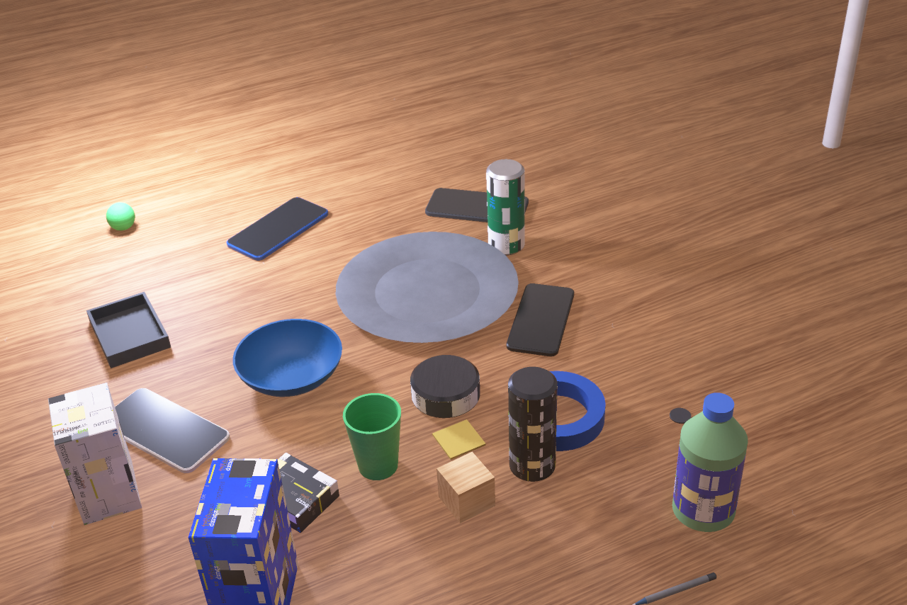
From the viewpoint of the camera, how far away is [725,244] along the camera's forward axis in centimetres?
160.2

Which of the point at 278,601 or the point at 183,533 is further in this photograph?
the point at 183,533

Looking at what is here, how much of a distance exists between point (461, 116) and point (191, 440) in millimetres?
851

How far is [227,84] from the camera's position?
6.784 feet

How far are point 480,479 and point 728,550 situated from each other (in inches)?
10.70

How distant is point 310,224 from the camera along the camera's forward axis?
1676 mm

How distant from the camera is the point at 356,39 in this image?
2200mm

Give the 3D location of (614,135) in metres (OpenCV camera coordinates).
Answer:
(0.271, -0.280, 1.861)

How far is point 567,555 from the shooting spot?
1.174 m

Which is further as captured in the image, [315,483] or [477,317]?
[477,317]

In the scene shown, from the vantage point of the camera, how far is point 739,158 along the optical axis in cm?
178.7

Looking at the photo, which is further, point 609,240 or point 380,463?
point 609,240

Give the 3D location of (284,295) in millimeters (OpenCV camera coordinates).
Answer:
(-236, -10, 1551)

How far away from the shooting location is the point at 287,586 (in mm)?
1125

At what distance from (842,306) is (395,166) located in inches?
28.96

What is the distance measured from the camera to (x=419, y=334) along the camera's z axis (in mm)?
1453

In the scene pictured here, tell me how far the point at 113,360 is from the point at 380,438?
42.9 cm
